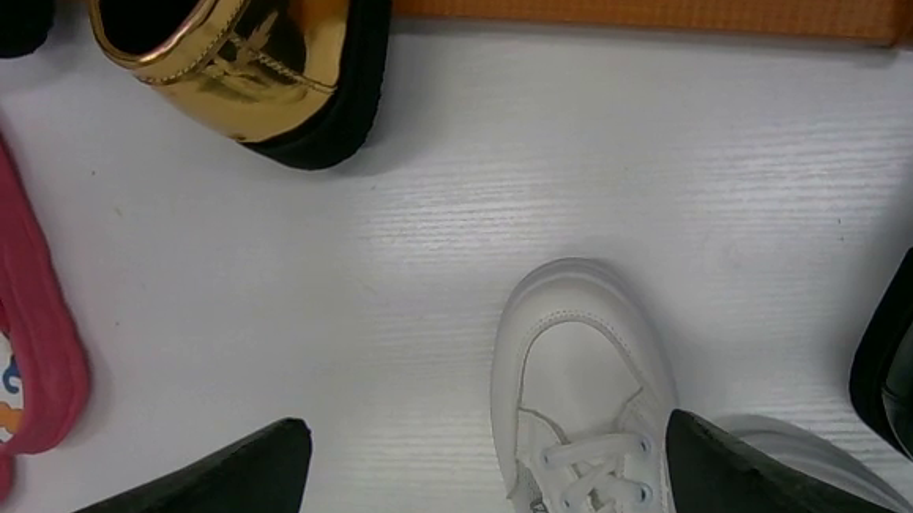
Assuming grippers parked at each side edge of the image and the closer one picks things up, will the left gripper pick up the gold loafer?
Answer:
yes
If the gripper drifted off the gold loafer and ended up over the white sneaker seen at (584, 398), which way did it drift, right or left?
Answer:
right
